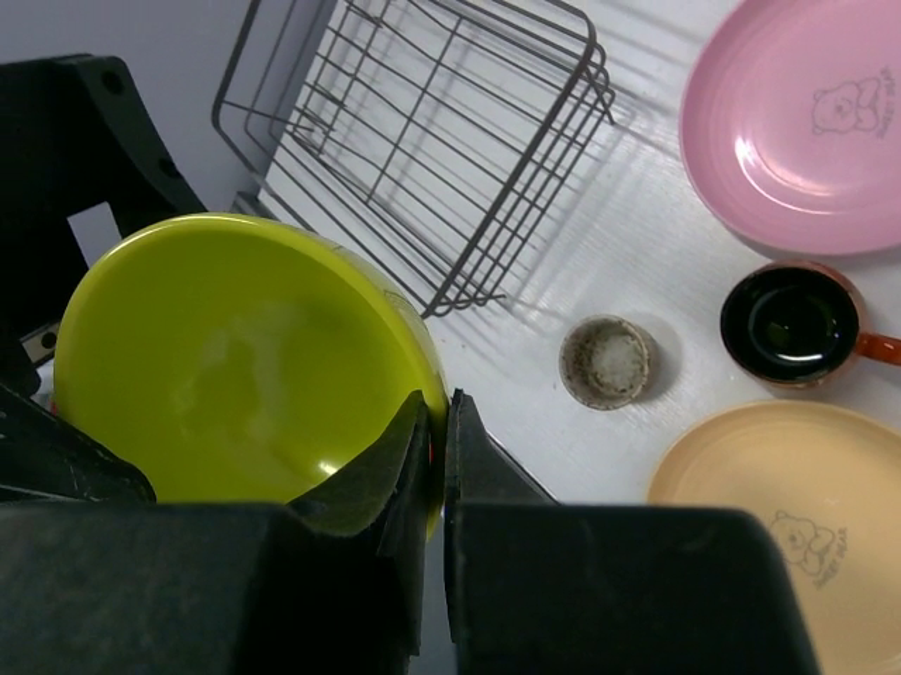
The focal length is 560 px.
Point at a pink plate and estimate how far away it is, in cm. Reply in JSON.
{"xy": [793, 130], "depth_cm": 37.7}
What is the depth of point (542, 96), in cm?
49.8
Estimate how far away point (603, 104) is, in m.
0.42
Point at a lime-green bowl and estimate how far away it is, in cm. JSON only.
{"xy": [235, 355], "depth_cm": 18.1}
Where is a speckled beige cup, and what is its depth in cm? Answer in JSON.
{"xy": [608, 355], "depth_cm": 45.1}
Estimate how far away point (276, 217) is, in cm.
73.8
